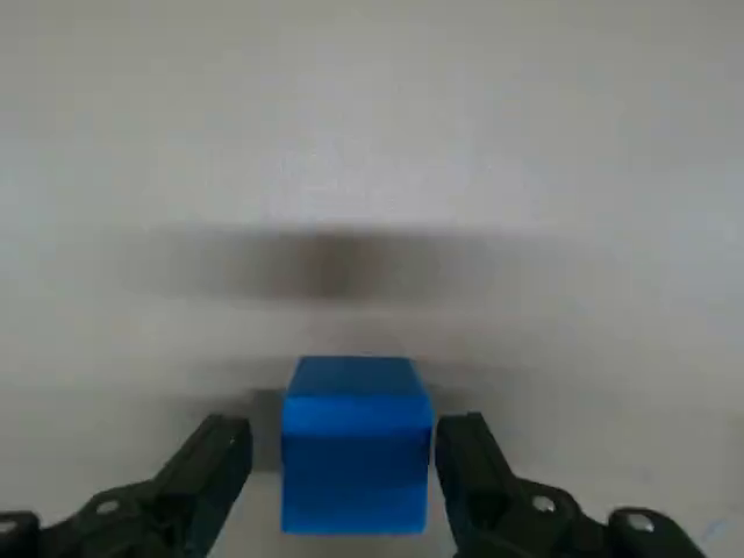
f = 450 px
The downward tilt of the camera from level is 84°.
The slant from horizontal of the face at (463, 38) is 0°.
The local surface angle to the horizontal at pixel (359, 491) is 2°.
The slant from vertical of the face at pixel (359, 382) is 1°.
